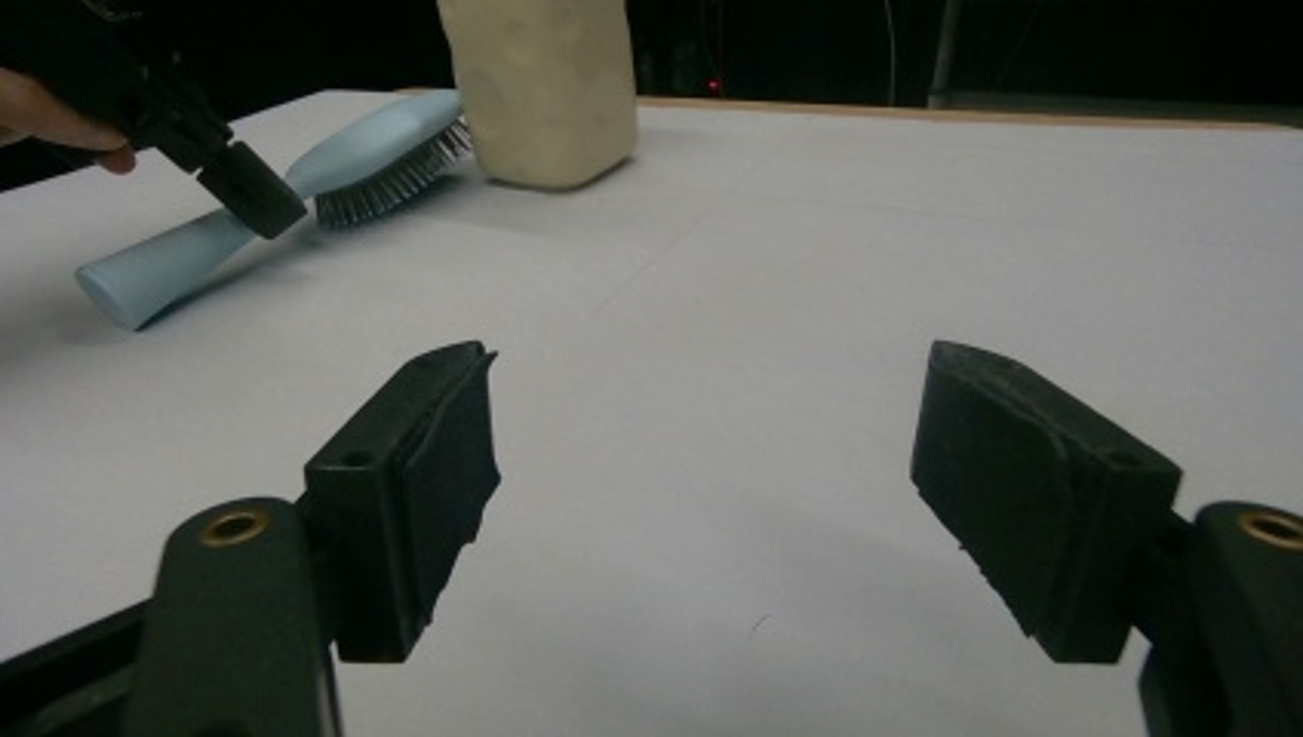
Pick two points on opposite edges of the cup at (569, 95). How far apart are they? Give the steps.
Real size ≈ 9.5 cm
Edge pixels: (462, 95), (634, 95)
Apparent size = 634 - 462 = 172 px
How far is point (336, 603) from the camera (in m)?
0.069
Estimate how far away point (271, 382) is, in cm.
24.2
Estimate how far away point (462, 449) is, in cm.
8.6
